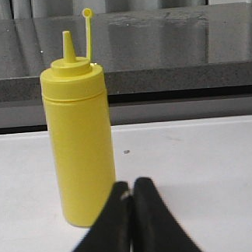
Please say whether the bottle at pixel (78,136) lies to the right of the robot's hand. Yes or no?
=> No
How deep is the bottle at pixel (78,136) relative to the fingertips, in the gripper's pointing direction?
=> About 22.0 cm
